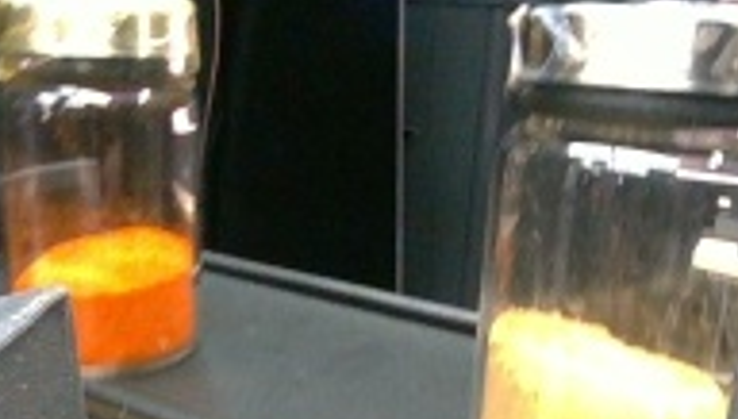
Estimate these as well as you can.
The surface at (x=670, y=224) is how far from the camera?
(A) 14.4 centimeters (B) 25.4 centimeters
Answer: (A)
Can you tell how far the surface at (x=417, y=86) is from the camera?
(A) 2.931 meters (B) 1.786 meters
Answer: (B)
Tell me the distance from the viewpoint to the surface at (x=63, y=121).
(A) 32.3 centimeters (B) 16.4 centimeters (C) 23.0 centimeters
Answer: (C)
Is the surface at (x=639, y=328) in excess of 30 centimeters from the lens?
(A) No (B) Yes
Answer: (A)
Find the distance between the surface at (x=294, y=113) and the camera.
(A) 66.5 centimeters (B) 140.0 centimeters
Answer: (B)
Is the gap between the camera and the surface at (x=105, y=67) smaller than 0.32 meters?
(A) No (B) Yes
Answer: (B)
